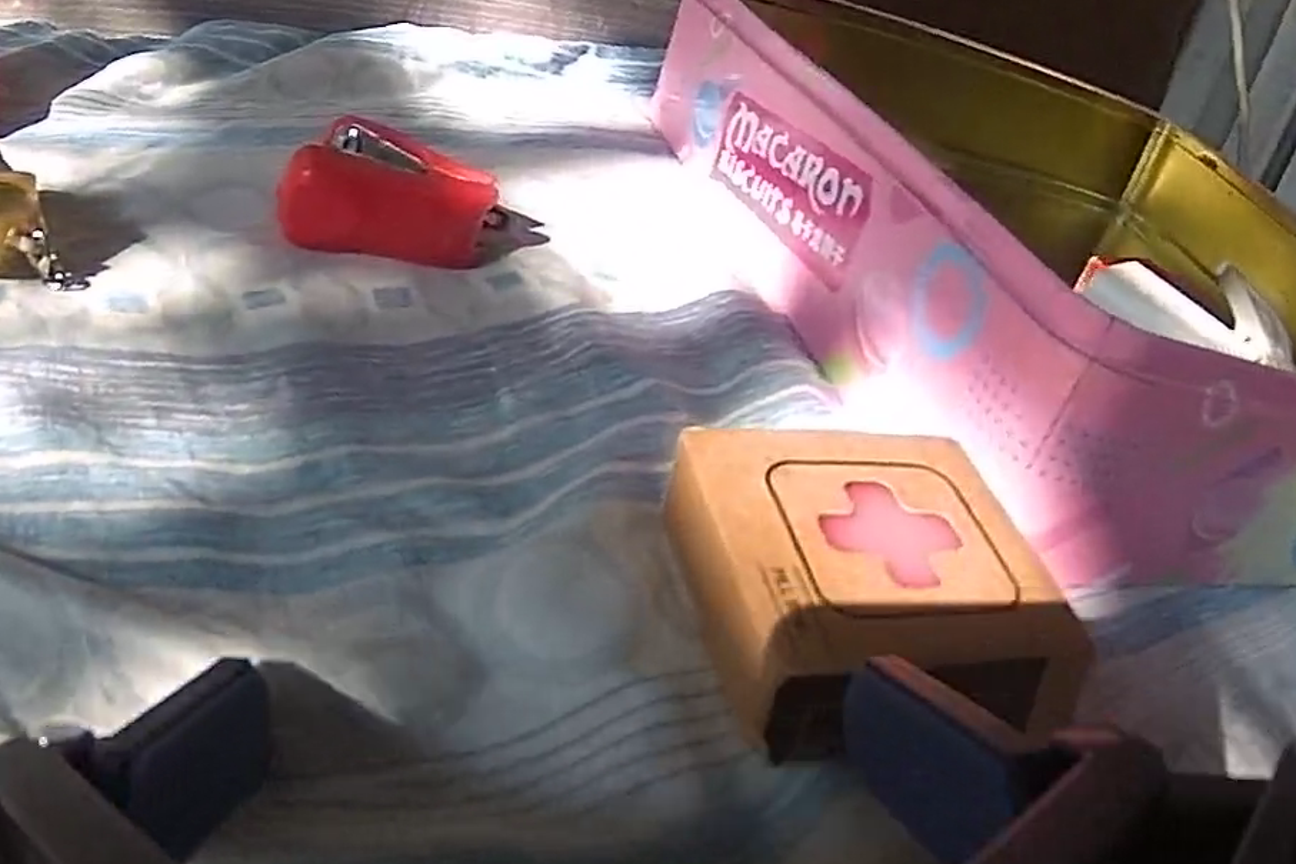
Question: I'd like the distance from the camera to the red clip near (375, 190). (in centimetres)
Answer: approximately 26.8 cm

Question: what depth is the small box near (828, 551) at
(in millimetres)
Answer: approximately 180 mm

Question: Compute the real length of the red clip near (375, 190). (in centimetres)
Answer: approximately 5.8 cm

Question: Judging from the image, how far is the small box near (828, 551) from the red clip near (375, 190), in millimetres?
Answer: approximately 154 mm

